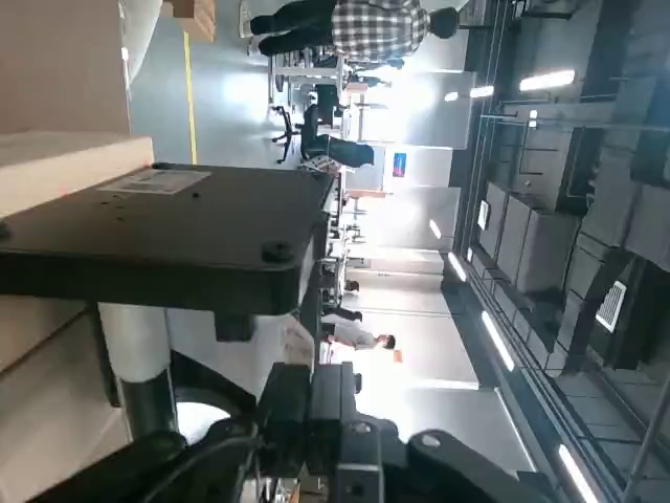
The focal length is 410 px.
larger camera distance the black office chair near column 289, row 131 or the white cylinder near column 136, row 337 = black office chair
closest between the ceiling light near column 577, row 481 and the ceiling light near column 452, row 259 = ceiling light near column 577, row 481
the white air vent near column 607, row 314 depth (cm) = 379.4
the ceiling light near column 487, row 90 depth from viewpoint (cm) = 631.1
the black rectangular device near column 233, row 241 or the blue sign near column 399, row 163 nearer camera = black rectangular device
